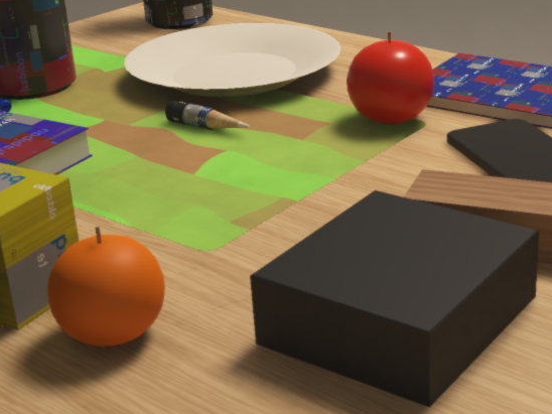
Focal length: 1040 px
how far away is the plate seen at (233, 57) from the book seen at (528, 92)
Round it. 32 cm
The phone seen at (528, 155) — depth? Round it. 80 cm
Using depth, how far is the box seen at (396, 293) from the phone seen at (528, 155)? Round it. 29 cm
